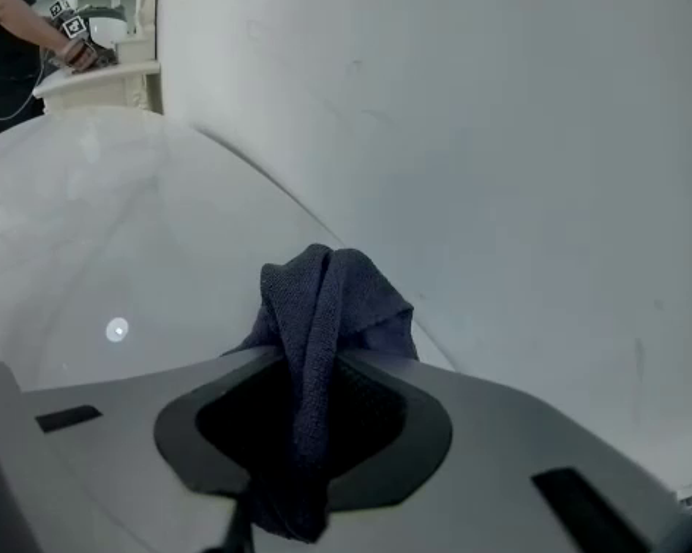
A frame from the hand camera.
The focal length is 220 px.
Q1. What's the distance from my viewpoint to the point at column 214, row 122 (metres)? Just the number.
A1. 0.237

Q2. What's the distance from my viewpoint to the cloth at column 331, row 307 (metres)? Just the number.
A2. 0.108

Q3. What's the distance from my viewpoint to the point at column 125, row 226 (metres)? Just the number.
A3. 0.122

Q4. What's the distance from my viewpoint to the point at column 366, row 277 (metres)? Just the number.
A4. 0.126

